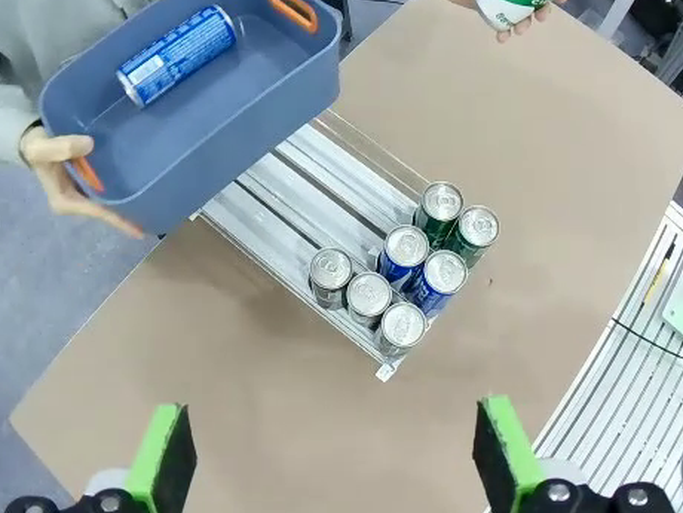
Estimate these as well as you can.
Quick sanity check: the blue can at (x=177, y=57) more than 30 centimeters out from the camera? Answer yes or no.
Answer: yes
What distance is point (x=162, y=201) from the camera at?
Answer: 50.8 centimeters
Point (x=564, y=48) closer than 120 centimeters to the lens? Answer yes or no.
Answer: yes
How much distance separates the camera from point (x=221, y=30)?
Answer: 58.3 centimeters
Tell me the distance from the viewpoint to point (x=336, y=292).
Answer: 62.9 centimeters
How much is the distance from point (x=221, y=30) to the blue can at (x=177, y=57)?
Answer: 6.2 centimeters
